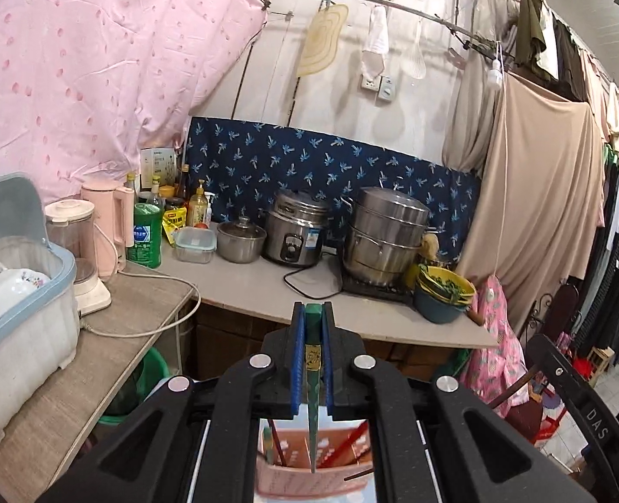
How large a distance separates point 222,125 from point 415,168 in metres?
0.925

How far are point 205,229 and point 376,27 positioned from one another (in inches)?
43.72

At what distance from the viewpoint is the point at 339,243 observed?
127.6 centimetres

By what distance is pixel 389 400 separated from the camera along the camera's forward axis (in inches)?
2.30

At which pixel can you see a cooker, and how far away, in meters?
(297,234), 0.960 meters

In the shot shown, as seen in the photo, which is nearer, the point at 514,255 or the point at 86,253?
the point at 86,253

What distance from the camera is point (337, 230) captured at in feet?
4.111

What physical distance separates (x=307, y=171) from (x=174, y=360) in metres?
0.930

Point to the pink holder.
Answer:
(312, 479)

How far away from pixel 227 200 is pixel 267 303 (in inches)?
27.12

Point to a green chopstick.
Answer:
(312,375)

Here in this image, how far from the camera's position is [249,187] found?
1207 mm

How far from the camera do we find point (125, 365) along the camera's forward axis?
1.216 ft

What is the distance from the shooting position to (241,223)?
3.133ft

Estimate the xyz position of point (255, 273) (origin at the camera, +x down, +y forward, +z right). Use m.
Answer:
(0.077, 0.913, -0.189)

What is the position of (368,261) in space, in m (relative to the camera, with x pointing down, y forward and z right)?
(0.035, 0.914, 0.204)

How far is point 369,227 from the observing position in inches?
34.65

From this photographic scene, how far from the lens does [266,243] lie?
3.328 ft

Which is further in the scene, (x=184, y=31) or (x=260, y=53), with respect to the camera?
(x=260, y=53)

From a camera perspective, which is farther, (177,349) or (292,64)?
(292,64)
